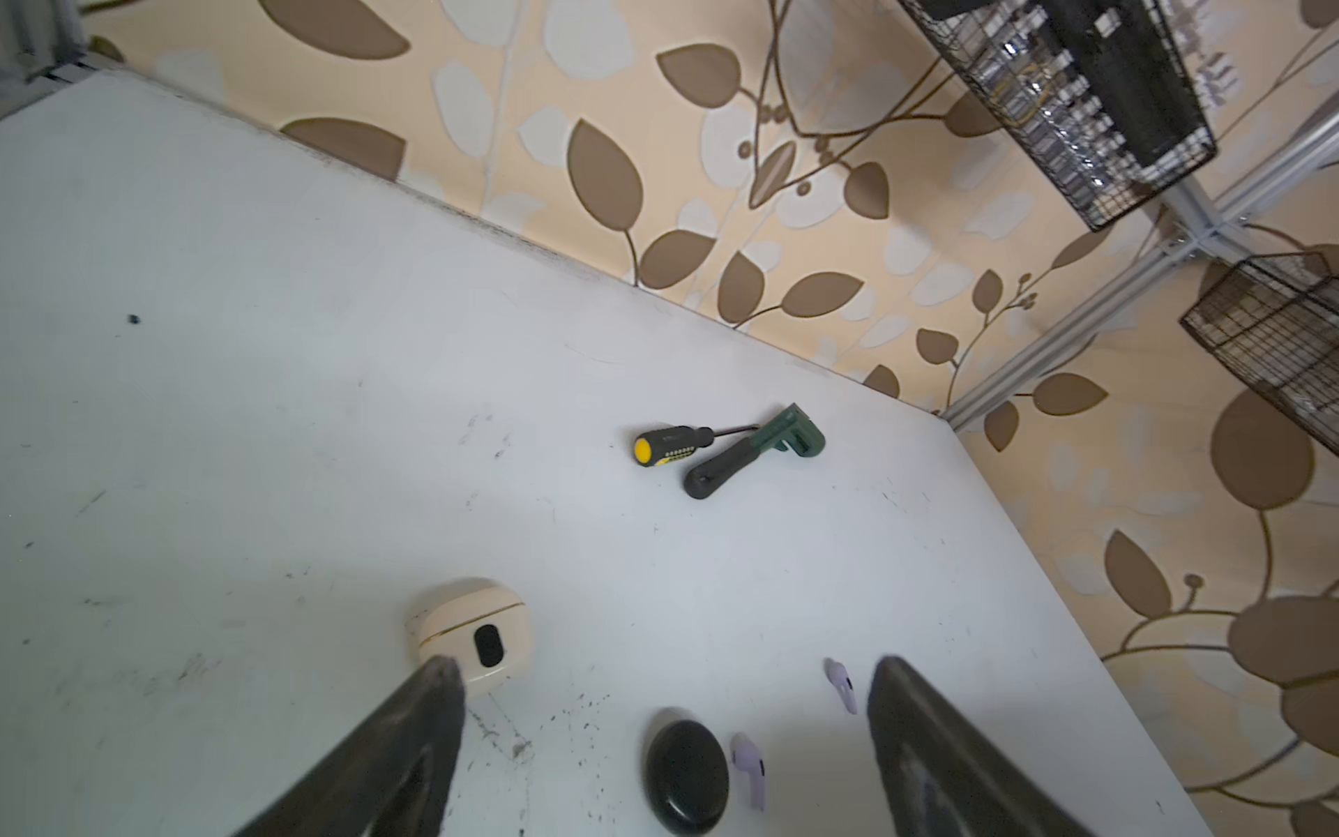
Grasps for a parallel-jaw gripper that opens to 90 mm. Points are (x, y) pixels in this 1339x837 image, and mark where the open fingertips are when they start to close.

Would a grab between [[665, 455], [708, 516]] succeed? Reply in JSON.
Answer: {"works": false, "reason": "off_balance"}

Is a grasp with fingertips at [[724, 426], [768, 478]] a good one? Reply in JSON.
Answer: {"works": true}

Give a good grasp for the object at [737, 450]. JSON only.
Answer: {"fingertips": [[736, 433], [763, 467]]}

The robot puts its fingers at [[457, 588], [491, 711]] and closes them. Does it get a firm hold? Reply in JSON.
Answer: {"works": true}

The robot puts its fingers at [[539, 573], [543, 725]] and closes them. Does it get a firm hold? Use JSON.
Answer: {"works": false, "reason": "slips"}

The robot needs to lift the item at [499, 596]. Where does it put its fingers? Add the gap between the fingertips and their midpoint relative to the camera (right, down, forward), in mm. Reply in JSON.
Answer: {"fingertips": [[414, 602], [534, 687]], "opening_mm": 75, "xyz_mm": [-102, 112, 244]}

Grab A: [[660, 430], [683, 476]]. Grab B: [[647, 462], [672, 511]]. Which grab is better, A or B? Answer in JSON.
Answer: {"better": "A", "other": "finger_hits_object"}

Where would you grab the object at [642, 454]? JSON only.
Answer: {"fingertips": [[625, 430], [672, 486]]}

